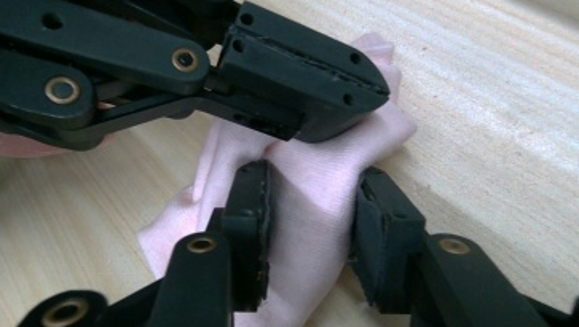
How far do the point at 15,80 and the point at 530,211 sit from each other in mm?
126

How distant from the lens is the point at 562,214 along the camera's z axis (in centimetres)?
9.8

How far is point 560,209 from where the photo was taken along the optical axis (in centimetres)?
9.8

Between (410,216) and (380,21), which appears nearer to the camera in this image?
(410,216)

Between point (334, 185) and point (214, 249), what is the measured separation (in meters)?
0.035

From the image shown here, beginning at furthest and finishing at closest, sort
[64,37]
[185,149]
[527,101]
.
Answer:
1. [185,149]
2. [527,101]
3. [64,37]

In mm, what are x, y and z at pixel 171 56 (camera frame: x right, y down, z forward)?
(-23, -21, 67)

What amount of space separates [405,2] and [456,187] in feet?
0.215

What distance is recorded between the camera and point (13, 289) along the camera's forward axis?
0.147m

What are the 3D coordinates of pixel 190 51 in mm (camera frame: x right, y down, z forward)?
(-20, -22, 68)

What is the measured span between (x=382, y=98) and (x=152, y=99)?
0.054 m

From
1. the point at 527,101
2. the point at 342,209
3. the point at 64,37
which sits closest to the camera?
the point at 64,37

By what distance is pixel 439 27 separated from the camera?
0.383 feet

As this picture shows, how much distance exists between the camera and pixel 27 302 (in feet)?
0.472

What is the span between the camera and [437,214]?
106 millimetres

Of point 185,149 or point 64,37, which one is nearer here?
point 64,37

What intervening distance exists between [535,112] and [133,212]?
0.143 metres

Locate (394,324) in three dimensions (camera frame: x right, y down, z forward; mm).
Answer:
(32, 48, 104)

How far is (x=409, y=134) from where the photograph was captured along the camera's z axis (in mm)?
101

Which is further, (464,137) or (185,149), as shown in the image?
(185,149)

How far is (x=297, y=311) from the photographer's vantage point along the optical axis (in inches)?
3.42

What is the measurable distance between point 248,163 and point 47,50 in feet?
0.171

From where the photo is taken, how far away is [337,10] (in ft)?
0.421
